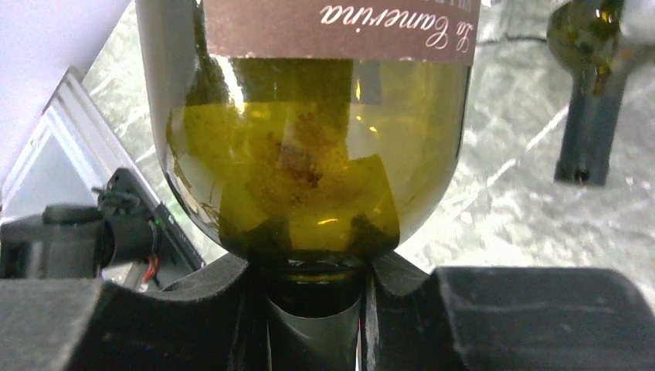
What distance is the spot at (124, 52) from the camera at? 46.9 centimetres
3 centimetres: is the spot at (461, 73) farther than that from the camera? Yes
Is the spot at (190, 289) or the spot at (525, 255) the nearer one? The spot at (190, 289)
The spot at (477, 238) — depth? 29.4 centimetres
